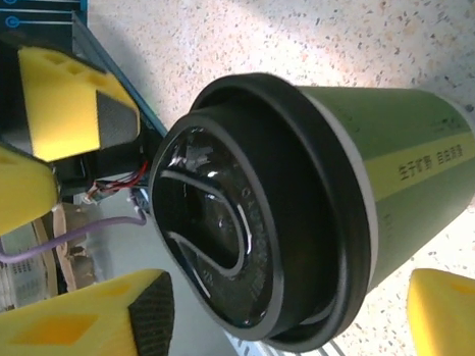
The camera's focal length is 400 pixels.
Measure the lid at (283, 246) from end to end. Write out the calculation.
Real size ≈ 8.4 cm
Endpoints: (198, 97), (333, 333)
Size in pixels = √((333 − 198)² + (333 − 97)²) = 272 px
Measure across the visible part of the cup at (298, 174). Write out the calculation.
Real size ≈ 8.2 cm
Endpoints: (208, 84), (394, 270)
Size in pixels = √((394 − 208)² + (270 − 84)²) = 263 px
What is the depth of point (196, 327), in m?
0.465
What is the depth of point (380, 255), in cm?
11.0
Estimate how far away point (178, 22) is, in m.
0.374
